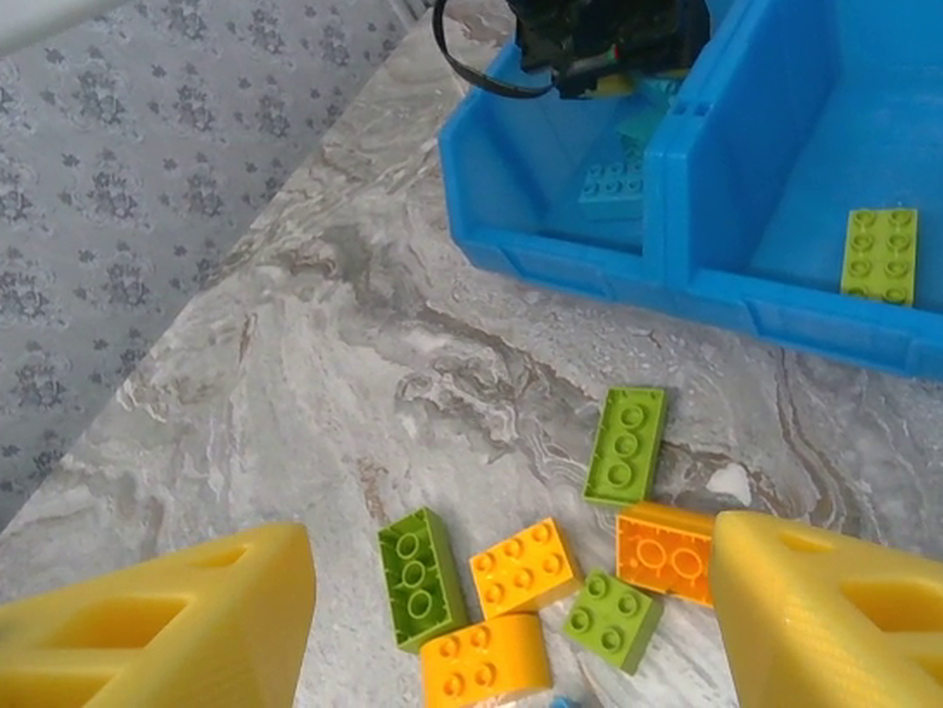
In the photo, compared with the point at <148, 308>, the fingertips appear lower.
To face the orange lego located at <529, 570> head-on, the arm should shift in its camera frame down.
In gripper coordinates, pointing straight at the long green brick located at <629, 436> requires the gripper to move down.
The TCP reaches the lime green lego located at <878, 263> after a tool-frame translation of 184 mm right, 55 mm down and 235 mm forward.
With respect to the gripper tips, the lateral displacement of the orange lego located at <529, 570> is 12 mm right.
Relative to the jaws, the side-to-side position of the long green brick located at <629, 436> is 65 mm right.
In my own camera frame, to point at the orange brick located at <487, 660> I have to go down.
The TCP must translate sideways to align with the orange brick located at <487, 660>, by 8 mm left.
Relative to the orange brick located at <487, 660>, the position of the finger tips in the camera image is higher.
